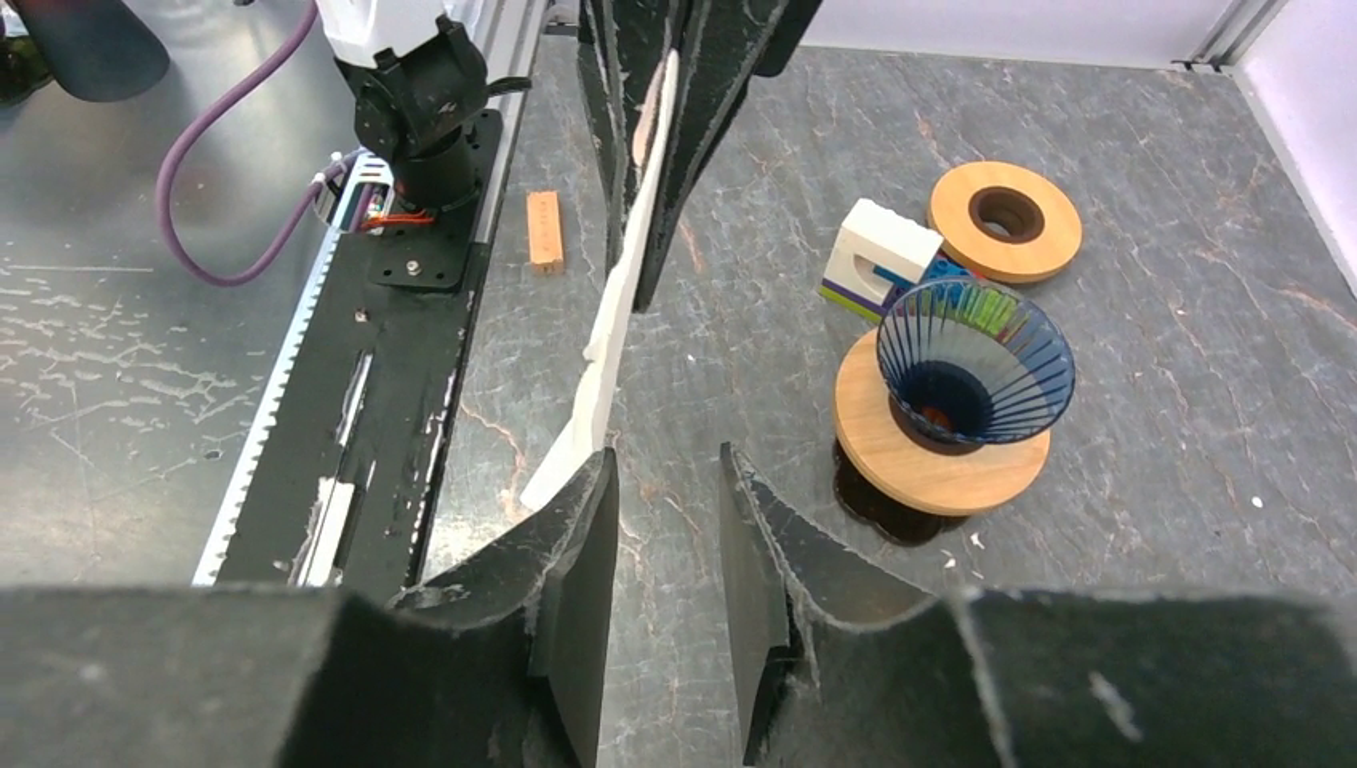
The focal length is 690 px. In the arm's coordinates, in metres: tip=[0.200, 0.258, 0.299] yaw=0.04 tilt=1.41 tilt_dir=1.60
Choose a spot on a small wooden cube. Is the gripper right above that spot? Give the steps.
Small wooden cube: at (544, 204)
Going straight down, the gripper lands at: (643, 665)
Gap right in the picture ~ -0.088 m
Gap up in the picture ~ 0.344 m
Picture right, in the arm's axes = (cos(yaw), sin(yaw)) = (cos(0.04), sin(0.04)) = (0.999, 0.040)
Picture up, in the arm's axes = (-sin(yaw), cos(yaw)) = (-0.040, 0.999)
Move = gap right * picture right + gap up * picture up = -0.088 * (0.999, 0.040) + 0.344 * (-0.040, 0.999) = (-0.102, 0.340) m
New position = tip + move = (0.200, 0.258) + (-0.102, 0.340) = (0.098, 0.598) m
Distance to move = sqrt((-0.102)**2 + 0.340**2) = 0.355 m
Lined up (within 0.02 m)? 0.355 >= 0.02, so no
